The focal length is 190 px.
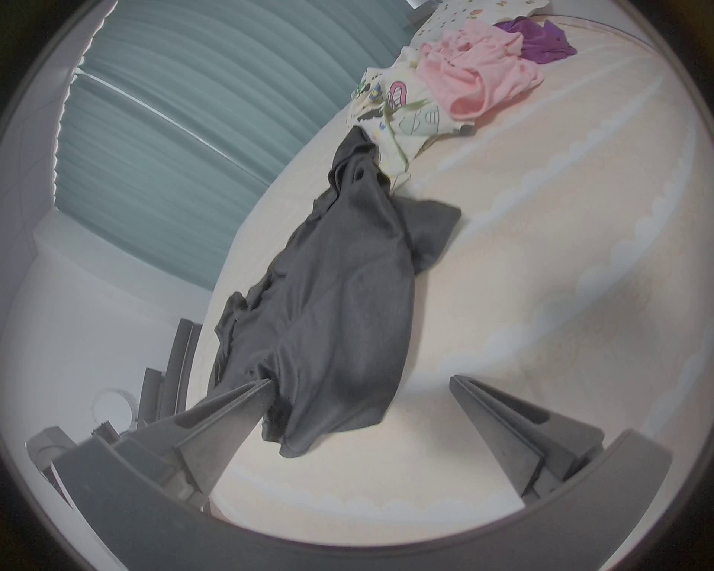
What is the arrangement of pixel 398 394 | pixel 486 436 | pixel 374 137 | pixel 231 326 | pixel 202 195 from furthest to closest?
pixel 202 195
pixel 231 326
pixel 374 137
pixel 398 394
pixel 486 436

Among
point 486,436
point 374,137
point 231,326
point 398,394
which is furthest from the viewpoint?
point 231,326

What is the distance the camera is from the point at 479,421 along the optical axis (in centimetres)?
6.0

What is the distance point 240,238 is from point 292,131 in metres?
0.88

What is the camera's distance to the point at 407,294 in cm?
11.7

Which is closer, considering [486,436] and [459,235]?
[486,436]

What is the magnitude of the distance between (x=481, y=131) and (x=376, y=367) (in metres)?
0.23

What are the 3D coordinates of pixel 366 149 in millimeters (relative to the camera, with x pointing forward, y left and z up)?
(208, -12, 168)

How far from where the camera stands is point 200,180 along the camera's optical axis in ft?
3.85

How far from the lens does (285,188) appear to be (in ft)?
2.03

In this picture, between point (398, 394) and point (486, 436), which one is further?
point (398, 394)

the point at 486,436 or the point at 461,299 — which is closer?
the point at 486,436

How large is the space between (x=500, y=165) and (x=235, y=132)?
5.378 ft

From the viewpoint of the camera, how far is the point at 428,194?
15.6cm

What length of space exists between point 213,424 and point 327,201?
0.817 feet

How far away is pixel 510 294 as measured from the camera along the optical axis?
3.47 inches

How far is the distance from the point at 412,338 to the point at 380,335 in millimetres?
22

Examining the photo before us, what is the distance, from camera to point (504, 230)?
0.332 ft

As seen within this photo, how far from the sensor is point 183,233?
148.1 cm

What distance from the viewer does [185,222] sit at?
140.6 cm

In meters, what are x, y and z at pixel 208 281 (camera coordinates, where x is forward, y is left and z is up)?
(2.051, 1.842, 0.053)

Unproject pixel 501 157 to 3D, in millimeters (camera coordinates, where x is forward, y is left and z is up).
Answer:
(117, -120, 106)

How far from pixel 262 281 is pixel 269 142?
1.39 m
